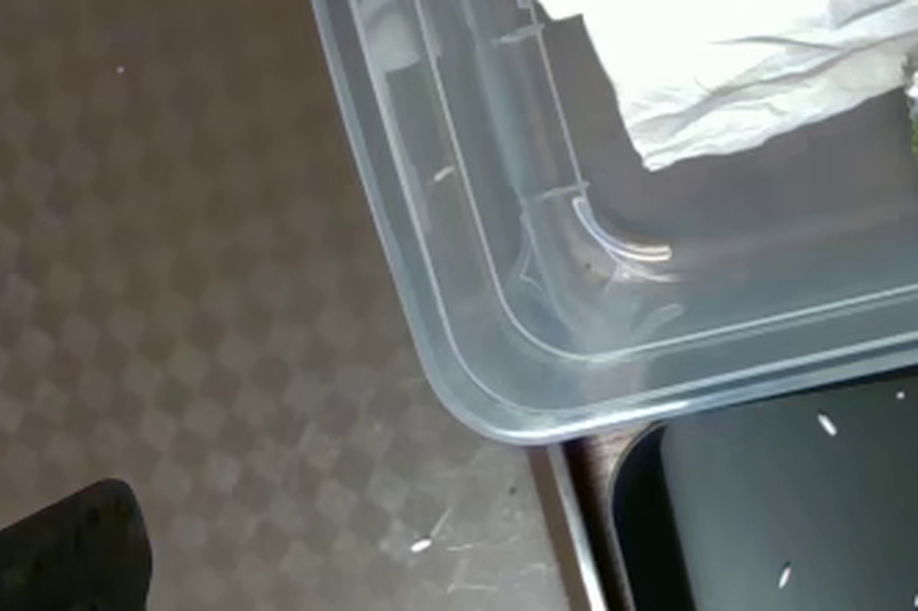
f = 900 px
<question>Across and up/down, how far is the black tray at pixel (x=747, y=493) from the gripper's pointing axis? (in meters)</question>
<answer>Right: 0.049 meters / down: 0.106 meters</answer>
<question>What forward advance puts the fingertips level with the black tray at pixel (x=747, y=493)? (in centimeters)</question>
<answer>13.6 centimeters</answer>
